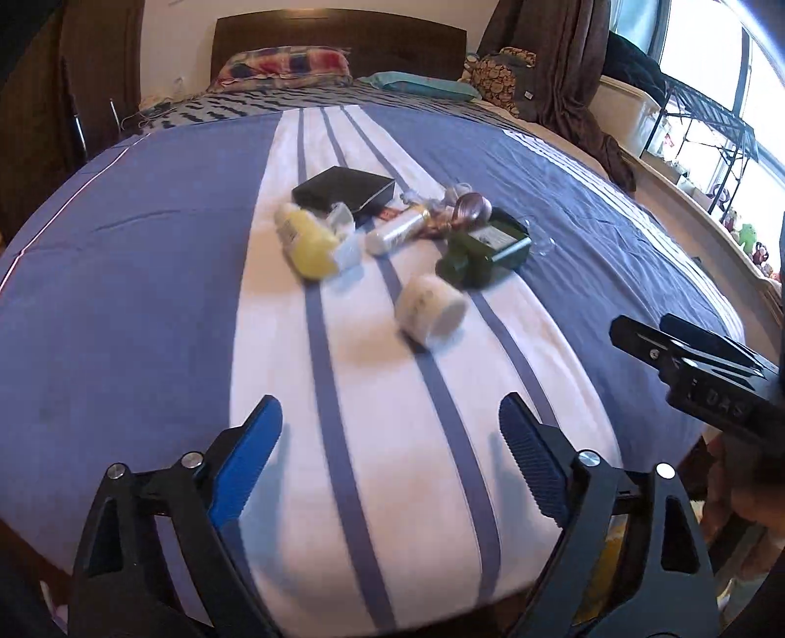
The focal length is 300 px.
<question>Would you mind estimating how wide the white cup at (429, 308) is? Use cm.</question>
<answer>3.6 centimeters</answer>
<question>How far is the yellow bottle at (320, 253) from me, looking through this camera? Use cm.</question>
<answer>17.3 centimeters</answer>
<question>From the dark green bottle at (472, 257), how far is the yellow bottle at (320, 253)? Use cm.</question>
<answer>9.9 centimeters</answer>
<question>Who is nearer to the camera, the black box at (366, 193) or the white cup at (429, 308)?</question>
<answer>the white cup</answer>
